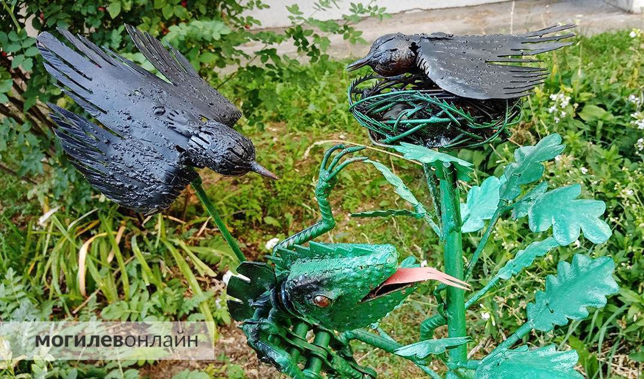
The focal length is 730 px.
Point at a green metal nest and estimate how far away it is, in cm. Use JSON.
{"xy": [428, 113], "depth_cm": 78.2}
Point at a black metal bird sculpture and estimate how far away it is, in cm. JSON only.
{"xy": [143, 120], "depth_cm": 78.9}
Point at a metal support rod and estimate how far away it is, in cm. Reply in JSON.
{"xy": [452, 262], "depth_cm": 85.8}
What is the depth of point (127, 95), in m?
0.805
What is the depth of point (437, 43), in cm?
79.2
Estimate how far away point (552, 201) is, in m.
0.776
